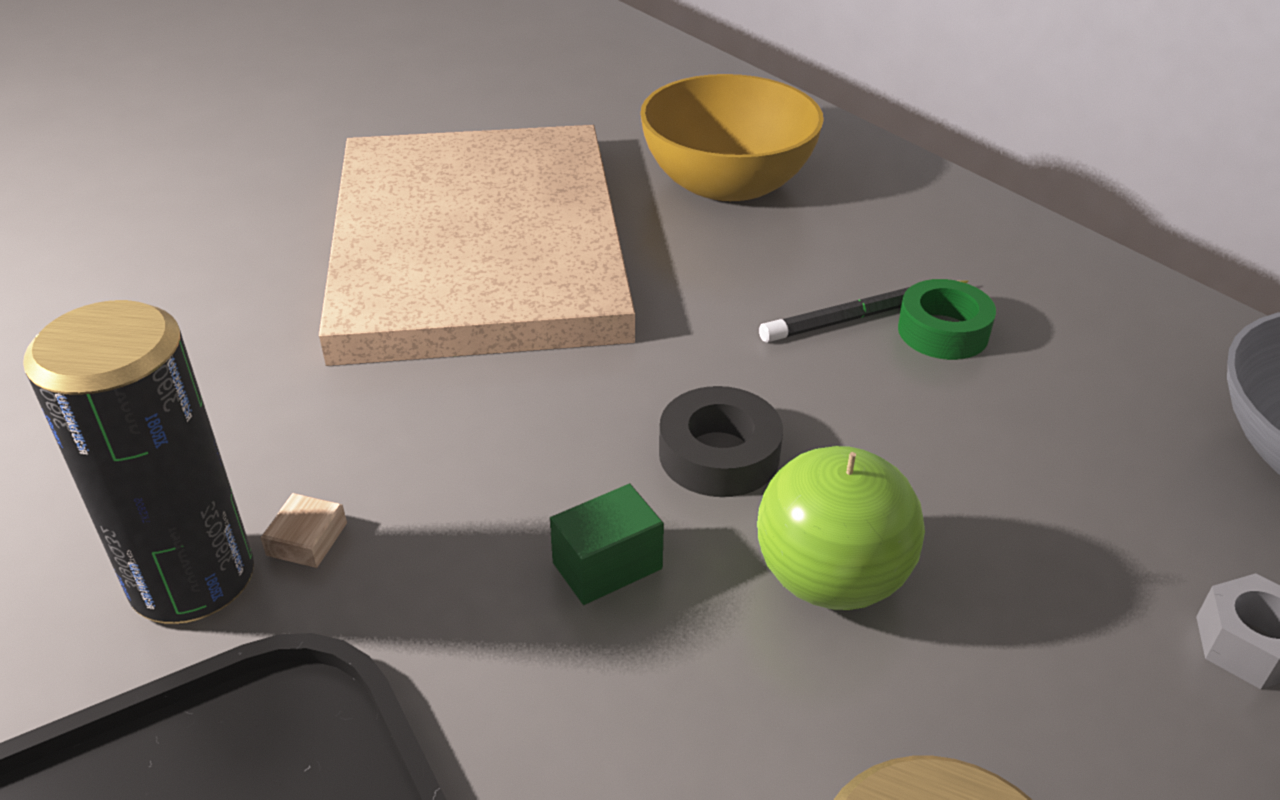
The Euclidean distance from the pencil at (832, 315) to pixel (952, 5) measures 20.3 in.
Measured point to point, pixel (256, 650) and the nut at (1238, 639) are 15.4 in apart.
Of pixel (612, 389) and pixel (256, 650), the camera is farther from pixel (612, 389).
